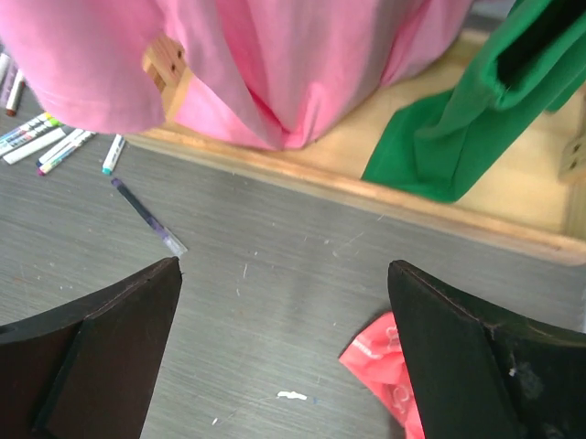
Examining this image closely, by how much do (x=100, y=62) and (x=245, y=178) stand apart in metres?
0.290

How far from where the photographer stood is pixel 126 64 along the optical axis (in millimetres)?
191

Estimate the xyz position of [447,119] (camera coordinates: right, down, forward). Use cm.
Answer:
(12.2, -8.0, 27.4)

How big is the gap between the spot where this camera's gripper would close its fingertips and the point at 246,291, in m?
0.293

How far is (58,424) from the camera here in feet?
0.241

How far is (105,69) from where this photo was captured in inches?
7.14

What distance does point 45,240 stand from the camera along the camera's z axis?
1.524ft

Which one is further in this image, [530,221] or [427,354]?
[530,221]

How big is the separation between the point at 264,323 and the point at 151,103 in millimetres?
283

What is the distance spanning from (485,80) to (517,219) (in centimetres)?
31.1

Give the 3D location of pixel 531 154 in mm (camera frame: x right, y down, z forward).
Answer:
(299, -85, 437)

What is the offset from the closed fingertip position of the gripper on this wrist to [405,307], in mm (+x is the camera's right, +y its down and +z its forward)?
(44, 12, -22)

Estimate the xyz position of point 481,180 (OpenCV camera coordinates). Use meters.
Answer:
(0.234, -0.052, 0.433)

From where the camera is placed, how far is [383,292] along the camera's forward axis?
42.0cm

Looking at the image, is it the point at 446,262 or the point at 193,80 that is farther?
the point at 193,80

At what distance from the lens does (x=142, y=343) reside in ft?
0.367

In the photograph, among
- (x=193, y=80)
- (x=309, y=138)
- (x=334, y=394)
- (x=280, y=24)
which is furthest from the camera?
(x=193, y=80)

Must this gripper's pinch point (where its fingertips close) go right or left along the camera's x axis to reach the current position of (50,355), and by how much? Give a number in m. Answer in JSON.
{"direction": "left", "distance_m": 0.044}

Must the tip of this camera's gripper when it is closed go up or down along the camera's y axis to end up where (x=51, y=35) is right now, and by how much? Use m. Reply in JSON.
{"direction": "up", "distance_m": 0.102}

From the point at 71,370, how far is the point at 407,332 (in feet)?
0.332

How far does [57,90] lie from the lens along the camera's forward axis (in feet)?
0.584

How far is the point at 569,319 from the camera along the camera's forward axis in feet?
1.308

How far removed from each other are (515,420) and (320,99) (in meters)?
0.373

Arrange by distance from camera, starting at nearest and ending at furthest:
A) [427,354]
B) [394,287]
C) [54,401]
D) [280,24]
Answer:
[54,401], [427,354], [394,287], [280,24]

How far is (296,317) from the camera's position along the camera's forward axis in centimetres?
42.1

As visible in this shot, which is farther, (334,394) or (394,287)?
(334,394)

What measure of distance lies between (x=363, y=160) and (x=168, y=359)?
33.7 cm
